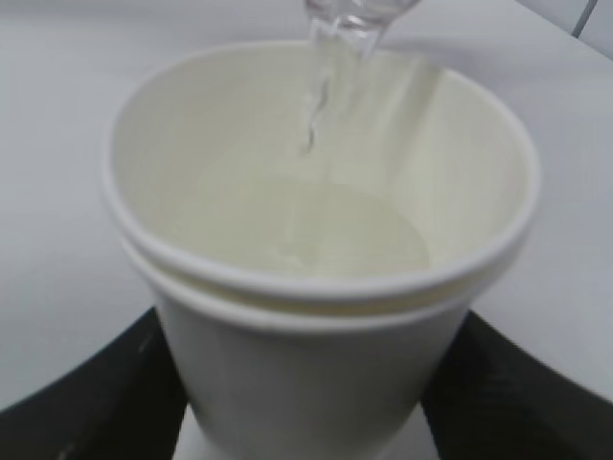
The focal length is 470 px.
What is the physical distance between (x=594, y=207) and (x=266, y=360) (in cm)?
21.6

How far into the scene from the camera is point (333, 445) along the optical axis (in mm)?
91

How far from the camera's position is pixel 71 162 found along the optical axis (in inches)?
8.48

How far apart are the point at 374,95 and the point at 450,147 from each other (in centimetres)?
2.3

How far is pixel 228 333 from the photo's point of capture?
0.216 ft

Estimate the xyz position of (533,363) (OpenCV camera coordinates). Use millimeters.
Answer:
(39, 26, 83)

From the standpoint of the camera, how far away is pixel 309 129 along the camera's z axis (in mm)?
116

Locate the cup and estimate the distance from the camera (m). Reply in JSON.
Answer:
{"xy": [306, 374], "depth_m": 0.069}

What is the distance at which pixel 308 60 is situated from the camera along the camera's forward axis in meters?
0.11

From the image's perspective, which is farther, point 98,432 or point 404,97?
point 404,97

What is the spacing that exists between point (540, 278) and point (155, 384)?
0.522 ft

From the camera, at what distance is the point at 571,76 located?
1.118 ft

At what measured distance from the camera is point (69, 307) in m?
0.16

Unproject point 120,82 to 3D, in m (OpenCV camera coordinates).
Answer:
(-0.109, -0.075, 0.274)

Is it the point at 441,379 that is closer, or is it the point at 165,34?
the point at 441,379

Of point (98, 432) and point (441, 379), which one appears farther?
point (441, 379)

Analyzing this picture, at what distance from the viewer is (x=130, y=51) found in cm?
30.6
